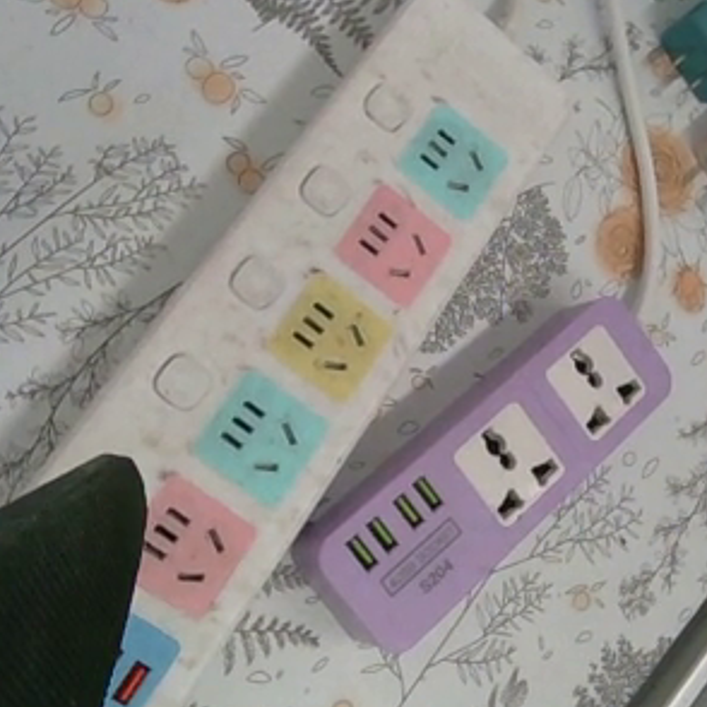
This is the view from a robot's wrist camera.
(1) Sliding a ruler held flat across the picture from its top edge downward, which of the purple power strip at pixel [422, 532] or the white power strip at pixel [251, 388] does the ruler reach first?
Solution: The white power strip
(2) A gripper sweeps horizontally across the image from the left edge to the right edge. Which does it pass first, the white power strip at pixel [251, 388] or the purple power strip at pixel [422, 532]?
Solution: The white power strip
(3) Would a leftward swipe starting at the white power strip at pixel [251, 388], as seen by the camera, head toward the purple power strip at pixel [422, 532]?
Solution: No
